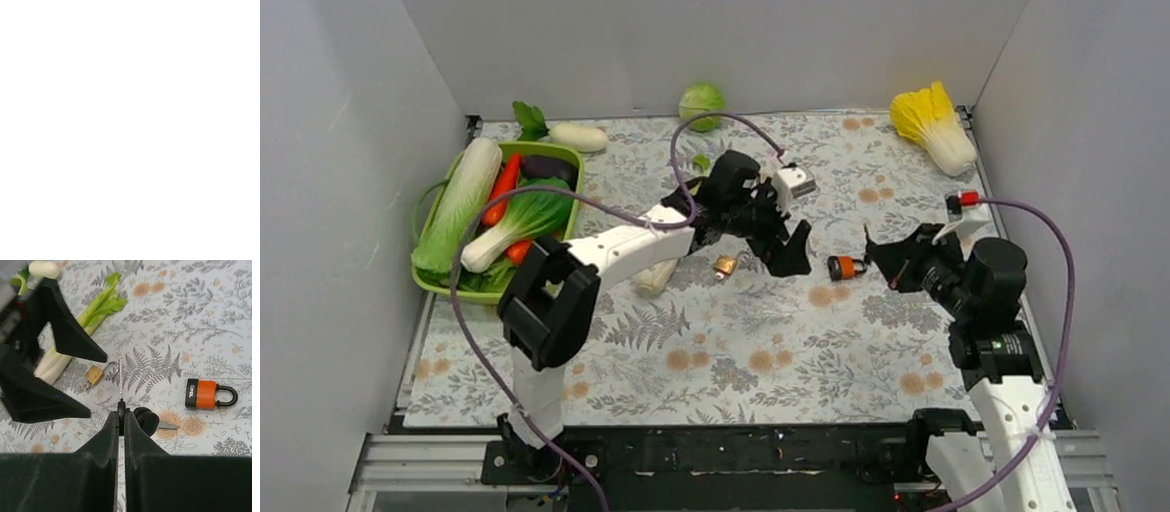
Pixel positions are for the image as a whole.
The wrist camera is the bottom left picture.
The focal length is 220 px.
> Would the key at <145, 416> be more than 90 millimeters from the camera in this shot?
Yes.
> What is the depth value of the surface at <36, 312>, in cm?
About 23.9 centimeters.
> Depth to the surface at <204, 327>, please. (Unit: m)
Depth: 0.382 meters.
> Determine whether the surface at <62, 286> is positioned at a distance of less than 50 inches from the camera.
Yes.
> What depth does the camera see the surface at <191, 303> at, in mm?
That's 413 millimeters.
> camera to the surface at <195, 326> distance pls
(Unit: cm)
It's about 39.2 centimeters away.
